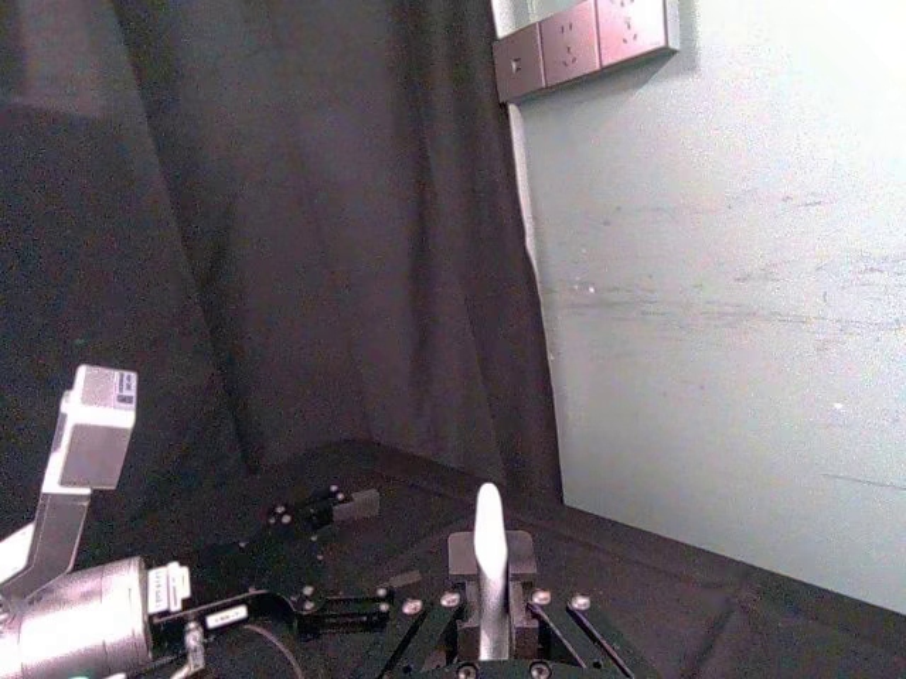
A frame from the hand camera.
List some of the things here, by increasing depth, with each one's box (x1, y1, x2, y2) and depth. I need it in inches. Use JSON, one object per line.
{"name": "black curtain", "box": [0, 0, 243, 538], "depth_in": 25.1}
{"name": "wall power socket", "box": [597, 0, 680, 68], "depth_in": 26.4}
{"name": "wall power socket", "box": [539, 0, 600, 86], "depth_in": 28.5}
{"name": "black curtain", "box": [116, 0, 559, 497], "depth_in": 30.9}

